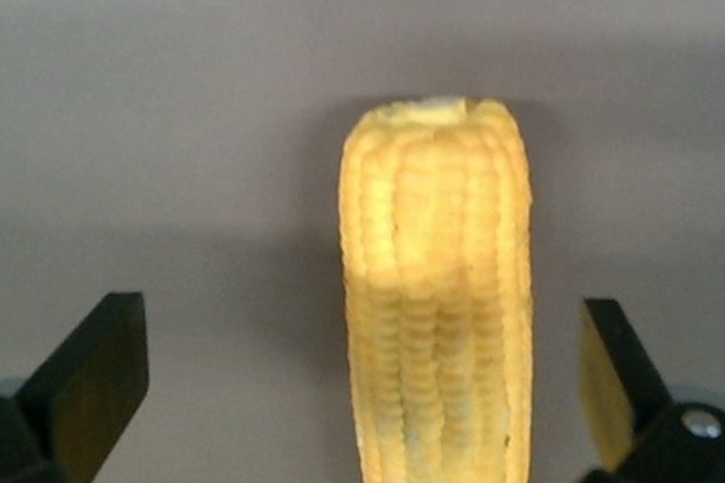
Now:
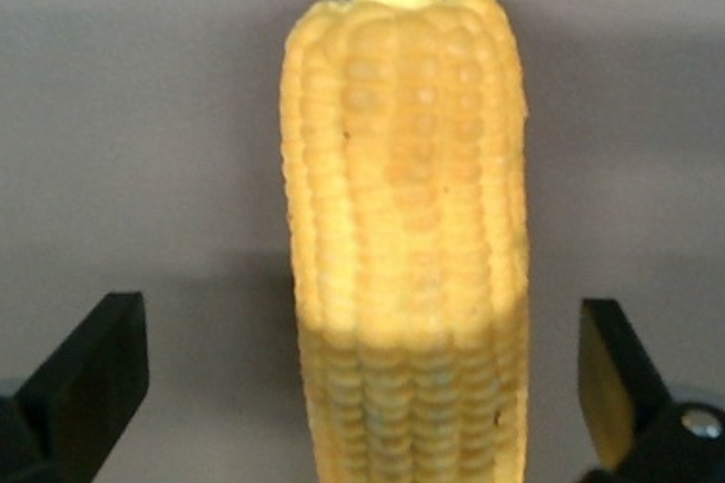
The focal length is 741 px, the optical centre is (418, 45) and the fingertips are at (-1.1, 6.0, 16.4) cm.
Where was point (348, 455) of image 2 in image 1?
[391, 465]
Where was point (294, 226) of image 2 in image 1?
[350, 289]
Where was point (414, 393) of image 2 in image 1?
[444, 422]
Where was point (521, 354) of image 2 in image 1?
[526, 390]
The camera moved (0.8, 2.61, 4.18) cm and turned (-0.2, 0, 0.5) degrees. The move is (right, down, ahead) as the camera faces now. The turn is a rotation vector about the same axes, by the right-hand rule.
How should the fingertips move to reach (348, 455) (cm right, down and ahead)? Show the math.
Same point in image 1: (391, 465)
Lens distortion: small
Corrected for the turn = (391, 465) rotated by (0.2, 0, -0.5) degrees = (395, 462)
Parallax in x = 395 - 348 = 47 px
Pixels from centre = 395 - 418 = -23 px
Depth = (focal length · move right - pixels from centre · move ahead) / parallax = (741 · 0.8 - (-23) · 4.18) / 47 = (592.8 - (-96.14)) / 47 = 688.94 / 47 = 14.7 cm
Right of the camera = (x - centre x) · depth / focal length = (348 - 418) · 14.7 / 741 = -1.4 cm
Down from the camera = (y - centre y) · depth / focal length = (455 - 45) · 14.7 / 741 = 8.1 cm
From the fingertips = (right, down, depth) - fingertips = (-1.4, 8.1, 14.7) - (-1.1, 6.0, 16.4) = (-0.3, 2.1, -1.7) cm
Between the fingers? no
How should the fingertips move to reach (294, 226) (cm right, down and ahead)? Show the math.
Same point in image 1: (350, 289)
Lens distortion: small
Corrected for the turn = (350, 289) rotated by (0.2, 0, -0.5) degrees = (352, 287)
Parallax in y = 287 - 226 = 61 px
Pixels from centre = 287 - 45 = 242 px
Depth = (focal length · move down - pixels from centre · move ahead) / parallax = (741 · 2.61 - 242 · 4.18) / 61 = (1934.01 - 1011.56) / 61 = 922.45 / 61 = 15.1 cm
Right of the camera = (x - centre x) · depth / focal length = (294 - 418) · 15.1 / 741 = -2.5 cm
Down from the camera = (y - centre y) · depth / focal length = (226 - 45) · 15.1 / 741 = 3.7 cm
From the fingertips = (right, down, depth) - fingertips = (-2.5, 3.7, 15.1) - (-1.1, 6.0, 16.4) = (-1.4, -2.3, -1.3) cm
Between the fingers? no
